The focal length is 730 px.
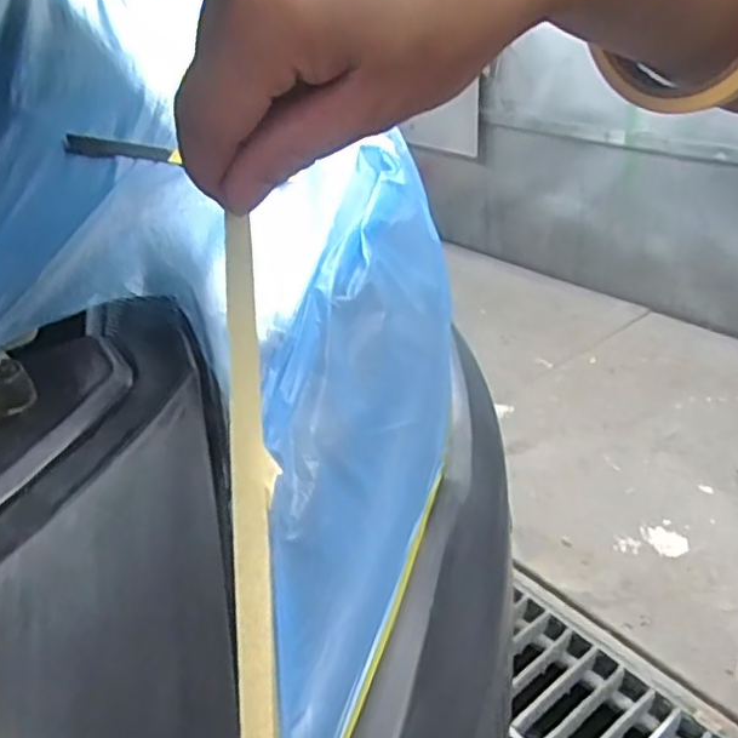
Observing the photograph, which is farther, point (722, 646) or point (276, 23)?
point (722, 646)

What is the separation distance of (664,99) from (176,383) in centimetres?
23.7

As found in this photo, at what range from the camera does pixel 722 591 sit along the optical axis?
3.229ft

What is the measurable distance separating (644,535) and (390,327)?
90.8 centimetres

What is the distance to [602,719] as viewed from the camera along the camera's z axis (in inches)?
34.88

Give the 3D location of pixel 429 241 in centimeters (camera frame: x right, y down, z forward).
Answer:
(3.3, -6.9, 39.2)

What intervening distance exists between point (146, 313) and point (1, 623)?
0.400 ft

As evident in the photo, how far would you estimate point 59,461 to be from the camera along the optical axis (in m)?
0.215

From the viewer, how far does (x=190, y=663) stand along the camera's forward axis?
205 millimetres

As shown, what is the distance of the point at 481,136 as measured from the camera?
1670mm

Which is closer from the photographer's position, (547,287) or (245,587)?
(245,587)

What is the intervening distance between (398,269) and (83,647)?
21.9 centimetres

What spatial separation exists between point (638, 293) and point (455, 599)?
4.806 ft

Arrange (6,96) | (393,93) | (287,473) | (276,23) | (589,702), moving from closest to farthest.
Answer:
(276,23)
(393,93)
(287,473)
(6,96)
(589,702)

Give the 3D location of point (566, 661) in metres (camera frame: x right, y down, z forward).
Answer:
(0.260, 0.383, 0.942)

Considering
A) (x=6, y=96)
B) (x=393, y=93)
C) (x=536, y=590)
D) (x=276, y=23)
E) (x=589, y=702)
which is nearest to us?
(x=276, y=23)

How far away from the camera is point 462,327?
156.2cm

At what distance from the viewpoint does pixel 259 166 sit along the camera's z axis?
23.7 cm

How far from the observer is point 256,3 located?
0.191 metres

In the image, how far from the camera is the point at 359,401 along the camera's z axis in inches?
11.59

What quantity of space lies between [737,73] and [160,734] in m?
0.306

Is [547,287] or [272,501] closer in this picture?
[272,501]

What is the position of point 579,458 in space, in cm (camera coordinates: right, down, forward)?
(37.2, 15.8, 125.5)
